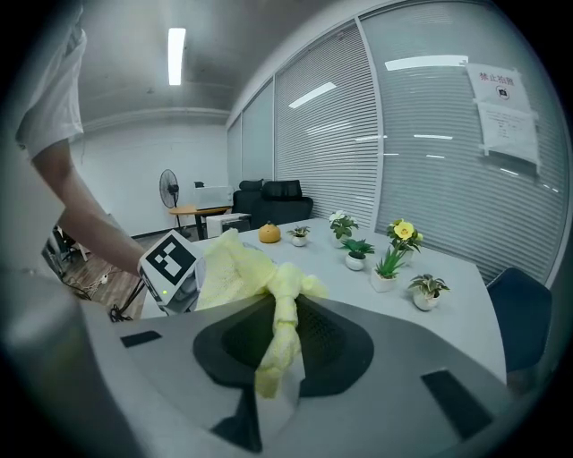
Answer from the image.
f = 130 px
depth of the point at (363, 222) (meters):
0.789
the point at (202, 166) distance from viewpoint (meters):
2.832
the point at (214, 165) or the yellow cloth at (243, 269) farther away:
point at (214, 165)
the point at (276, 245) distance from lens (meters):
0.566
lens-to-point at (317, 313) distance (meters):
0.075
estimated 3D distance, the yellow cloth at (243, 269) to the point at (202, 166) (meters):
3.681
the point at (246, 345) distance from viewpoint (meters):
0.066
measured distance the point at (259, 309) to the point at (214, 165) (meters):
3.748
